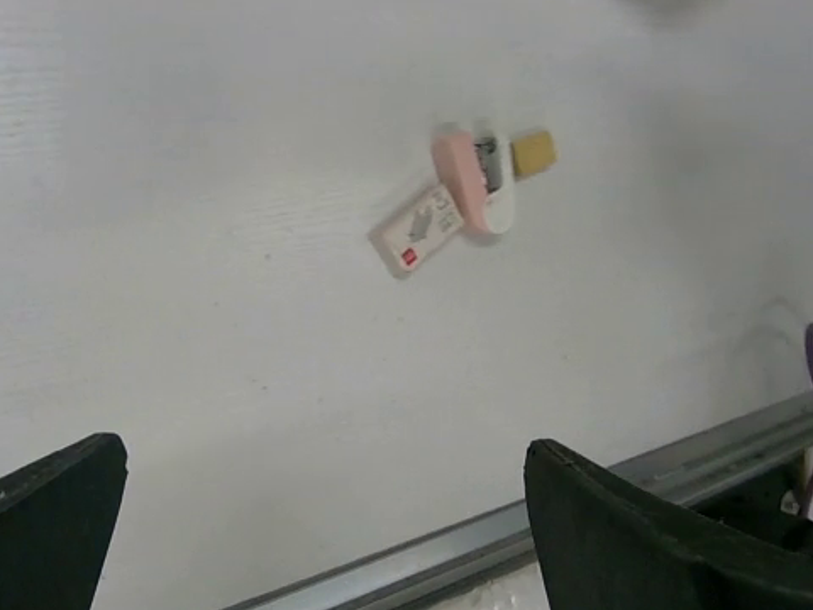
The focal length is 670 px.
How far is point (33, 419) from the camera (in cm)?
32.3
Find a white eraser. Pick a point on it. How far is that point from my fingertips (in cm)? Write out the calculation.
Where the fingertips would meet: at (321, 448), depth: about 14.9 cm
White eraser: at (425, 226), depth: about 39.4 cm
Ahead = object depth - fingertip depth = 39.4 - 14.9 = 24.5 cm
Right of the fingertips: about 5.3 cm
Down from the fingertips: about -10.4 cm
Distance = sqrt(ahead^2 + right^2 + down^2) = sqrt(24.5^2 + 5.3^2 + (-10.4)^2) = 27.1 cm
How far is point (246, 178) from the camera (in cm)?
35.8
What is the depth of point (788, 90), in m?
0.56
